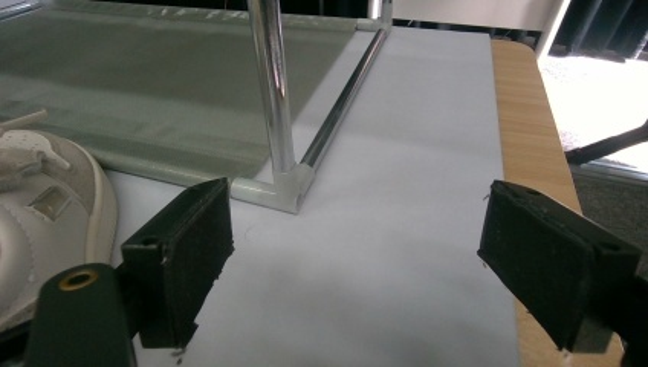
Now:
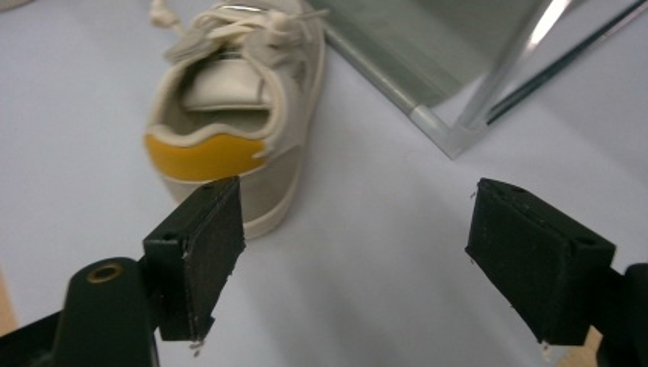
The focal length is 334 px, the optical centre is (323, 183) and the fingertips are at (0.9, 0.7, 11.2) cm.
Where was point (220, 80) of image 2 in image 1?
out of view
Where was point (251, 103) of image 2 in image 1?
out of view
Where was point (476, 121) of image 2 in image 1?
[288, 160]
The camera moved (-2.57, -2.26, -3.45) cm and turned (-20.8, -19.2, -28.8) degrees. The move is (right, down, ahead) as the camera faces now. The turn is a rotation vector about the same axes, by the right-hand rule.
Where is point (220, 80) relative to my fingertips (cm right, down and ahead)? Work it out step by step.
Match in image 1: out of view, so can't triangulate
Depth by eye ≈ 14.9 cm
Right of the camera = (x − centre x) × depth / focal length = (220 − 323) × 14.9 / 334 = -4.6 cm
Down from the camera = (y − centre y) × depth / focal length = (80 − 183) × 14.9 / 334 = -4.6 cm
Offset = (right, down, depth) − fingertips = (-4.6, -4.6, 14.9) − (0.9, 0.7, 11.2) = (-5.5, -5.3, 3.7) cm
Between the fingers? no
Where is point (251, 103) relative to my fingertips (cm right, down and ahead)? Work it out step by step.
Match in image 1: out of view, so can't triangulate
Depth by eye ≈ 14.9 cm
Right of the camera = (x − centre x) × depth / focal length = (251 − 323) × 14.9 / 334 = -3.2 cm
Down from the camera = (y − centre y) × depth / focal length = (103 − 183) × 14.9 / 334 = -3.6 cm
Offset = (right, down, depth) − fingertips = (-3.2, -3.6, 14.9) − (0.9, 0.7, 11.2) = (-4.1, -4.3, 3.7) cm
Between the fingers? no
